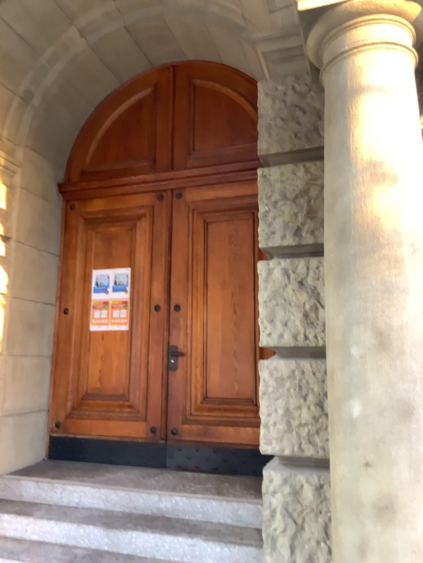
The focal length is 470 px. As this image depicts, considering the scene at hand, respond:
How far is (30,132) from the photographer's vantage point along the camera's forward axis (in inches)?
174

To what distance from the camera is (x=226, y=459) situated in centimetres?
388

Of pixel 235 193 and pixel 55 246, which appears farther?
pixel 55 246

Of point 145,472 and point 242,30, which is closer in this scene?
point 242,30

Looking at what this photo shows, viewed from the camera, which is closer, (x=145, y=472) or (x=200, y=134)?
(x=145, y=472)

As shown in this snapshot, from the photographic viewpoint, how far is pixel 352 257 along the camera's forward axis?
1.65 m

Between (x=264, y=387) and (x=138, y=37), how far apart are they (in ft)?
11.4

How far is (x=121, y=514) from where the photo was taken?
3283 mm

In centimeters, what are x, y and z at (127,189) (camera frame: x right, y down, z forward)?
(-82, -86, 463)

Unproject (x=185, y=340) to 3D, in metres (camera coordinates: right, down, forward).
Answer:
(-0.23, 0.59, 4.23)

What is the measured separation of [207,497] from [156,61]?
4.09 metres

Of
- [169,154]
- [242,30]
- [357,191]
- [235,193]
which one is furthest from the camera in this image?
[169,154]

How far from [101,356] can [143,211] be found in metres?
1.46

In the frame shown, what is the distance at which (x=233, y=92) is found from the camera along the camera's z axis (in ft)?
14.8

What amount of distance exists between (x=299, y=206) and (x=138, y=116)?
3036 mm

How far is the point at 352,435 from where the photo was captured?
1.54 m

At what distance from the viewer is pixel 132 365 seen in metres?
4.35

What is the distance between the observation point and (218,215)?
171 inches

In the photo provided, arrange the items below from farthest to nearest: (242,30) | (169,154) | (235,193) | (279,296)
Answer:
(169,154)
(235,193)
(242,30)
(279,296)

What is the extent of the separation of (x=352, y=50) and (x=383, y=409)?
1329mm

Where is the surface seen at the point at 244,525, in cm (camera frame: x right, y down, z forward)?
(22, 162, 303)

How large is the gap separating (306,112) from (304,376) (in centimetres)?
135

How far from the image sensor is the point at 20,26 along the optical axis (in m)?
3.93
